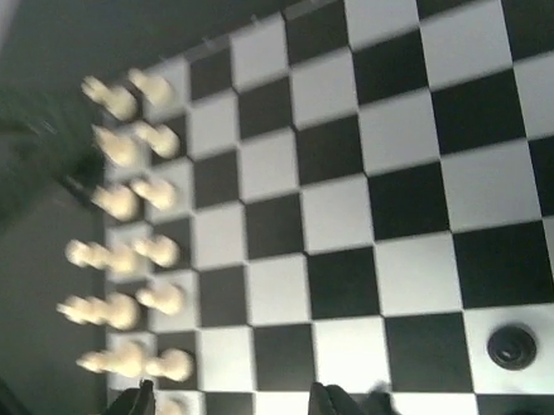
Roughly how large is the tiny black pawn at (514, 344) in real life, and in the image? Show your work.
Real size: about 1.6 cm
Endpoints: (496, 363), (528, 331)
Size in pixels = sqrt((528 - 496)^2 + (363 - 331)^2) = 45 px
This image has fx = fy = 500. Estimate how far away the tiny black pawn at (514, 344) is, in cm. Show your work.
Distance from the camera = focal length * real size / size in pixels = 500 * 1.6 / 45 = 17.8 cm
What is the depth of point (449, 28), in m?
0.21
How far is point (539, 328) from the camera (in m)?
0.18
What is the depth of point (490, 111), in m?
0.20
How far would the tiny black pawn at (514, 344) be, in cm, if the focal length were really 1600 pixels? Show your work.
Distance from the camera = focal length * real size / size in pixels = 1600 * 1.6 / 45 = 56.9 cm
